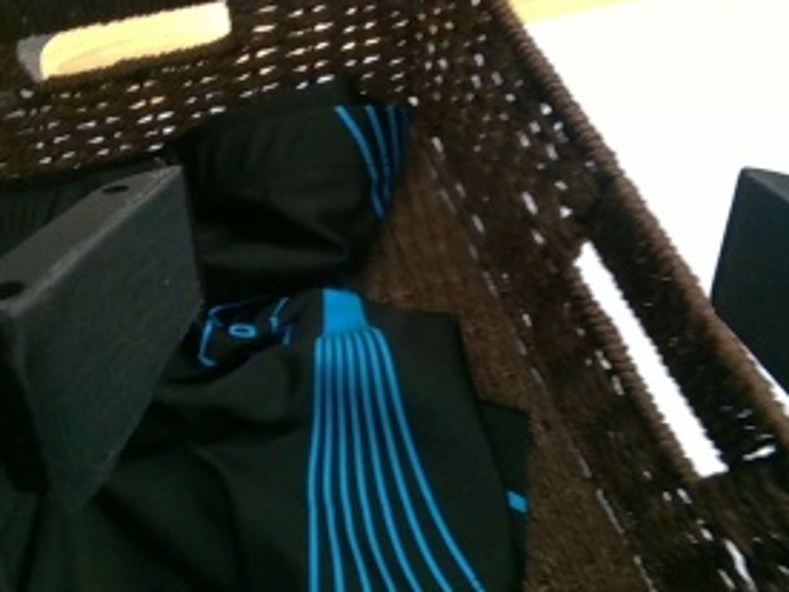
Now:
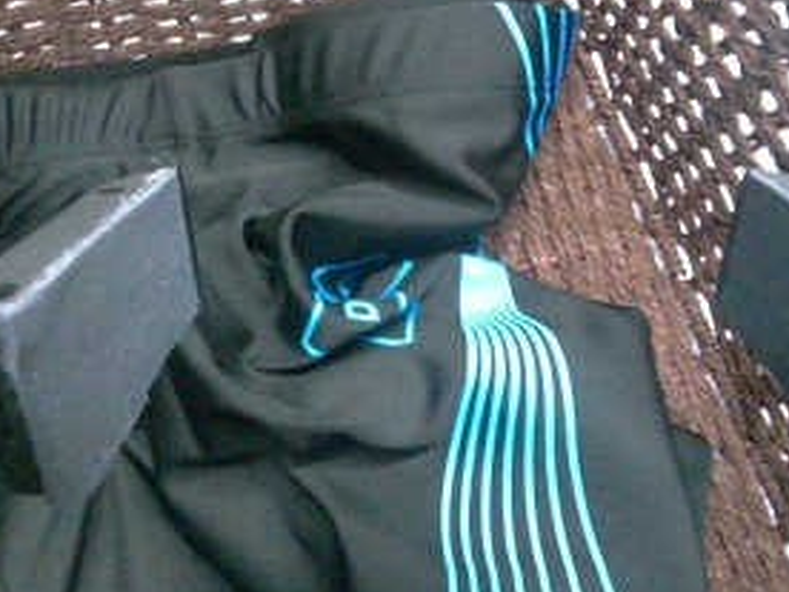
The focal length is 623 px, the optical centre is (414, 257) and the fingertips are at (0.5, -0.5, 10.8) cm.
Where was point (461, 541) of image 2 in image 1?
[323, 491]
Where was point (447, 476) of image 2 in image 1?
[313, 441]
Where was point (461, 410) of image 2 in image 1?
[316, 391]
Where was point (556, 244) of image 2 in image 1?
[408, 281]
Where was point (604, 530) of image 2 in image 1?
[431, 473]
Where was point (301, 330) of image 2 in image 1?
[197, 347]
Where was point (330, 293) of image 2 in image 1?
[222, 321]
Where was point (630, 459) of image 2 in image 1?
[442, 417]
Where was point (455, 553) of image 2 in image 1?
[318, 500]
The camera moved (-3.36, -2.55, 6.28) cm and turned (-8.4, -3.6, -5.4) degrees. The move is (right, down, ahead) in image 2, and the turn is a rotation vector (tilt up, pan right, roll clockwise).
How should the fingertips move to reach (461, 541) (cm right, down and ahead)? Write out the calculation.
Same point in image 1: (323, 491)
Lens distortion: small
Corrected for the turn = (323, 491) rotated by (8.4, 3.6, 5.4) degrees = (349, 383)
Parallax in y = 383 − 541 = -158 px
Pixels from centre = 383 − 257 = 126 px
Depth = (focal length × move down − pixels from centre × move ahead) / parallax = (623 × (-2.55) − 126 × 6.28) / (-158) = (-1588.65 − 791.28) / (-158) = -2379.93 / (-158) = 15.1 cm
Right of the camera = (x − centre x) × depth / focal length = (461 − 414) × 15.1 / 623 = 1.1 cm
Down from the camera = (y − centre y) × depth / focal length = (541 − 257) × 15.1 / 623 = 6.9 cm
Offset = (right, down, depth) − fingertips = (1.1, 6.9, 15.1) − (0.5, -0.5, 10.8) = (0.6, 7.4, 4.3) cm
Between the fingers? no
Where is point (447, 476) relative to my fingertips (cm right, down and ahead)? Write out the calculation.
Same point in image 1: (313, 441)
Lens distortion: small
Corrected for the turn = (313, 441) rotated by (8.4, 3.6, 5.4) degrees = (343, 336)
Parallax in y = 336 − 476 = -140 px
Pixels from centre = 336 − 257 = 79 px
Depth = (focal length × move down − pixels from centre × move ahead) / parallax = (623 × (-2.55) − 79 × 6.28) / (-140) = (-1588.65 − 496.12) / (-140) = -2084.77 / (-140) = 14.9 cm
Right of the camera = (x − centre x) × depth / focal length = (447 − 414) × 14.9 / 623 = 0.8 cm
Down from the camera = (y − centre y) × depth / focal length = (476 − 257) × 14.9 / 623 = 5.2 cm
Offset = (right, down, depth) − fingertips = (0.8, 5.2, 14.9) − (0.5, -0.5, 10.8) = (0.3, 5.7, 4.1) cm
Between the fingers? no
